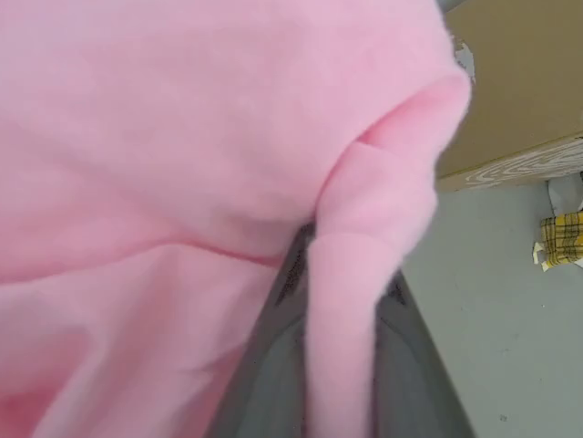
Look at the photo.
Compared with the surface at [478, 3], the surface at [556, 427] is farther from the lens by 29.0 cm.
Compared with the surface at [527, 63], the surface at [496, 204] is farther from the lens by 38.2 cm.
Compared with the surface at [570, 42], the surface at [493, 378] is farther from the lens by 31.1 cm.
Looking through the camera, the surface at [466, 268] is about 84.9 cm away.
